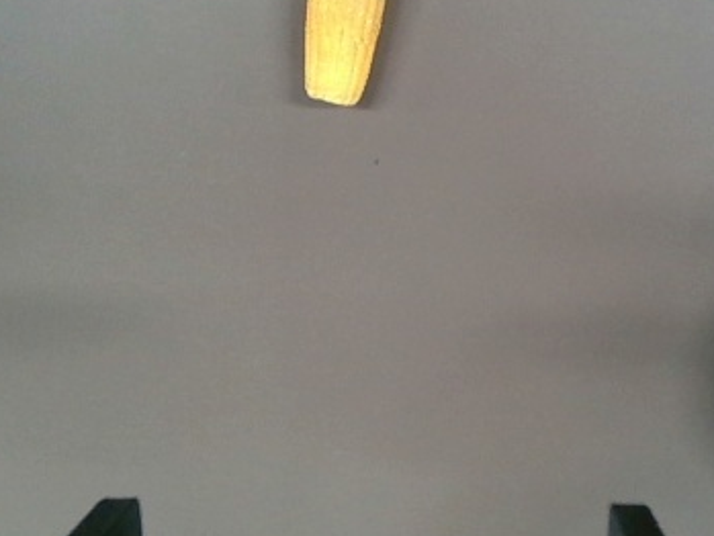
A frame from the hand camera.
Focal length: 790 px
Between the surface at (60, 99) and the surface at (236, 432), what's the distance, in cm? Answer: The estimated distance from the surface at (236, 432) to the surface at (60, 99) is 27.6 cm.
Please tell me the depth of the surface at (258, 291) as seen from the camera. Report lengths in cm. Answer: The distance from the camera to the surface at (258, 291) is 59.1 cm.
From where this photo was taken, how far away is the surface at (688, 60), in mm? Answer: From the lens, the surface at (688, 60) is about 516 mm away.
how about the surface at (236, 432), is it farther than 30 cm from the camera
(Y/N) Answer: Y.
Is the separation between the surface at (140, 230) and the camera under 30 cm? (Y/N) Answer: N.
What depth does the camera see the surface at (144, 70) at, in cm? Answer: In this image, the depth of the surface at (144, 70) is roughly 54.6 cm.
